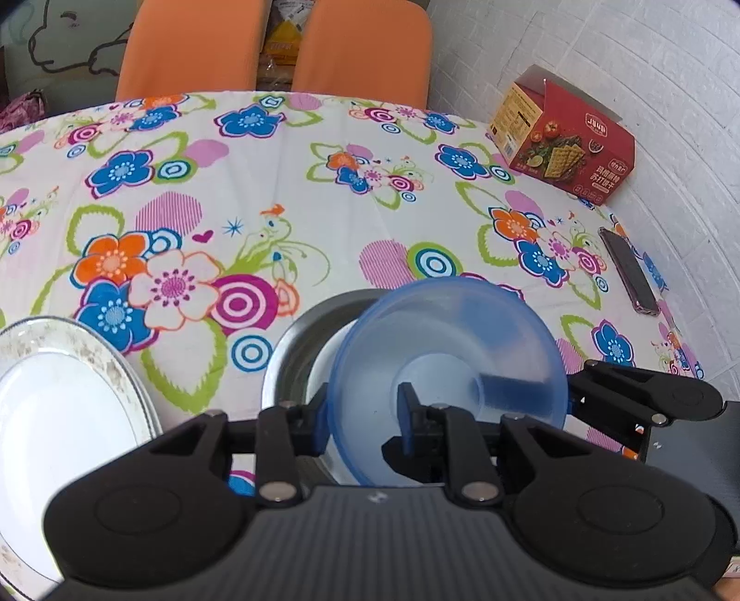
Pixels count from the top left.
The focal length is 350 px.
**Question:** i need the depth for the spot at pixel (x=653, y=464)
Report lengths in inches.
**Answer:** about 3.3in

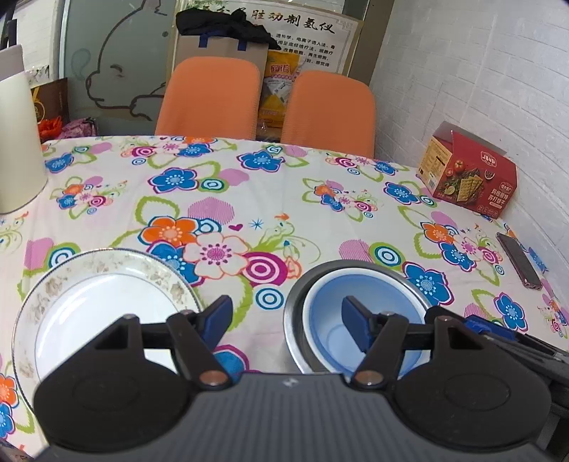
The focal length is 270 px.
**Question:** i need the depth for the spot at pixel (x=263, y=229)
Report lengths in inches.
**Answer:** about 13.2in

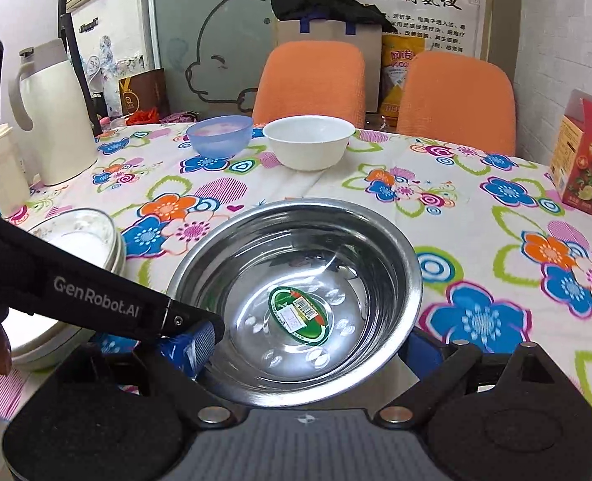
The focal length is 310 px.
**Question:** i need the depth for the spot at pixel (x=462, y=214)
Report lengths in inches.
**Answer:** about 12.0in

